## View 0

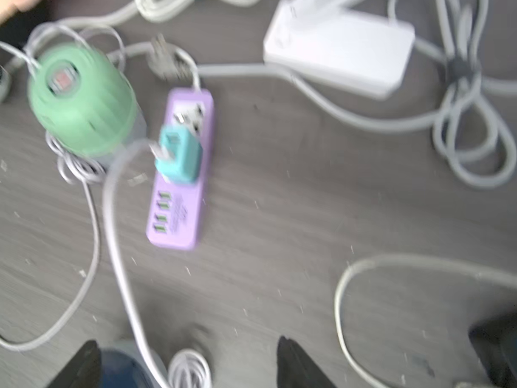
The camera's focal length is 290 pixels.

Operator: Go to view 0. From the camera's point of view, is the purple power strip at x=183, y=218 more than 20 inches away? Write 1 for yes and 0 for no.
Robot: 0
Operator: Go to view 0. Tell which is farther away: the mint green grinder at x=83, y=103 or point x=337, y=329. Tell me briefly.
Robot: I think point x=337, y=329.
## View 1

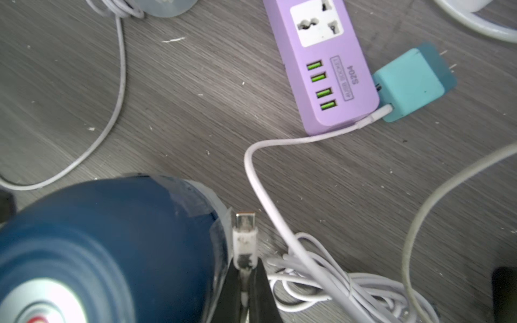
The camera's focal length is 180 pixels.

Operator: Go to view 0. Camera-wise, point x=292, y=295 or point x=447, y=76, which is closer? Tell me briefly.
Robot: Looks like point x=292, y=295.
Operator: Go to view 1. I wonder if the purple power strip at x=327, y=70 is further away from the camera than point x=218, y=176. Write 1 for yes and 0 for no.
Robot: 0
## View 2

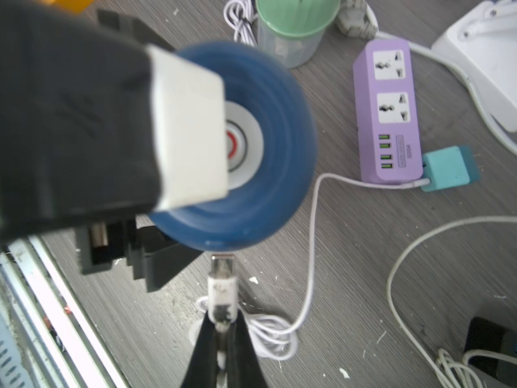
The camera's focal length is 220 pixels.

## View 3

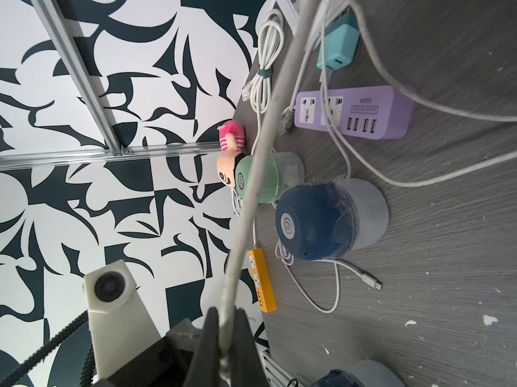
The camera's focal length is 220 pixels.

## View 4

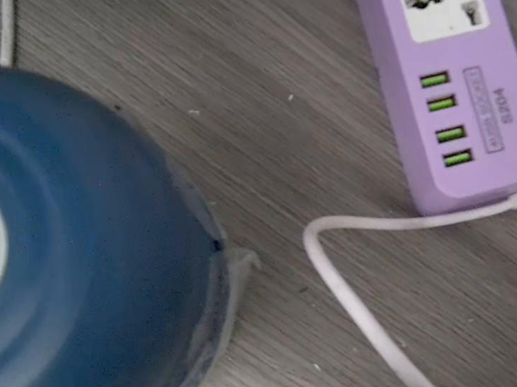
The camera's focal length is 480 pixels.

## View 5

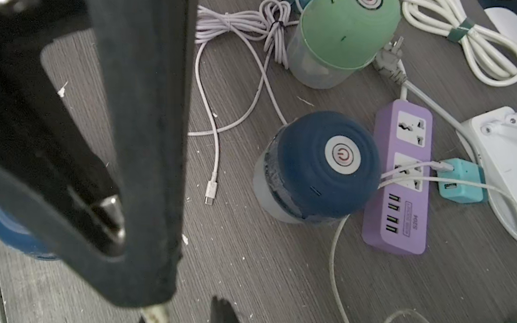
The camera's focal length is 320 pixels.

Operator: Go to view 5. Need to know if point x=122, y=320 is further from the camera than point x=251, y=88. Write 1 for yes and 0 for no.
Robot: 0
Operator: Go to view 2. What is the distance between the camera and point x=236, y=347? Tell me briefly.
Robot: It's roughly 2.8 inches from the lens.
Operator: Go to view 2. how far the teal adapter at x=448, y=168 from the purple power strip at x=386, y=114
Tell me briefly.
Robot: It's about 3.3 inches.
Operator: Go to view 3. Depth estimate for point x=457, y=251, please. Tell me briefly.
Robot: 8.9 inches, roughly.
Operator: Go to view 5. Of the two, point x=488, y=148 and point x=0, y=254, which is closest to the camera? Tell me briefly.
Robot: Point x=0, y=254 is the nearer one.
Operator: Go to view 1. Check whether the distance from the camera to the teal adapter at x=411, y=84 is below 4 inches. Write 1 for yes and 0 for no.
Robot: 0
